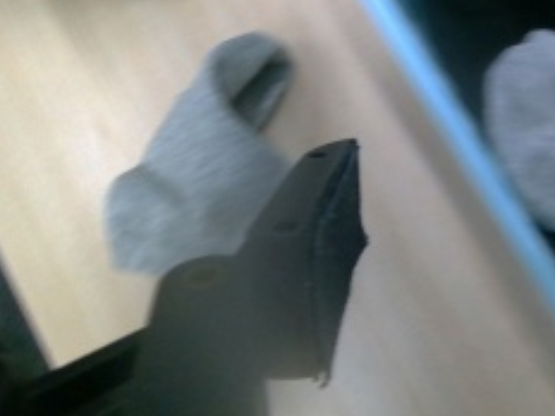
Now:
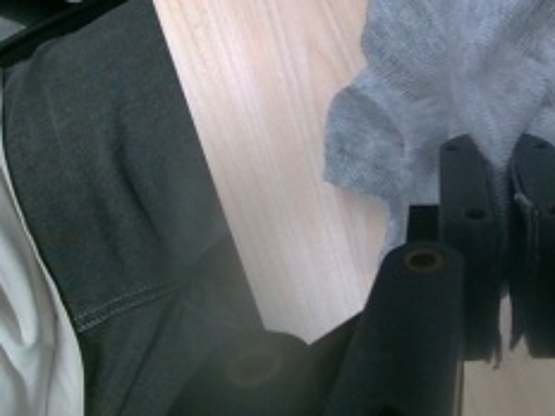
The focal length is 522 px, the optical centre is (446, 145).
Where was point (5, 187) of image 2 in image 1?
out of view
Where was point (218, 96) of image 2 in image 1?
[12, 201]
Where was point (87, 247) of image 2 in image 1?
out of view
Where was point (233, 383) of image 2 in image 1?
on the gripper
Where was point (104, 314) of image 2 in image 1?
out of view
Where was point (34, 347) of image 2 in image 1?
out of view
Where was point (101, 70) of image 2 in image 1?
out of view
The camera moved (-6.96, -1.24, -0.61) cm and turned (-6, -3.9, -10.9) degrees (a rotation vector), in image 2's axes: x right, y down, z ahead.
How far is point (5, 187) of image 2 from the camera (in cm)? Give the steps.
In image 1: out of view, so can't triangulate
Estimated depth ~ 34.1 cm
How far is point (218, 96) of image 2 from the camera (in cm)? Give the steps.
In image 1: (12, 201)
Lens distortion: small
Corrected for the turn = (12, 201) rotated by (6, 3.9, 10.9) degrees = (70, 69)
Disparity in x = 70 - 218 = -148 px
Pixels from centre = 70 - 446 = -376 px
Depth = (focal length * move right - pixels from centre * move ahead) / disparity = (522 * (-6.96) - (-376) * (-0.61)) / (-148) = (-3633.12 - 229.36) / (-148) = -3862.48 / (-148) = 26.1 cm
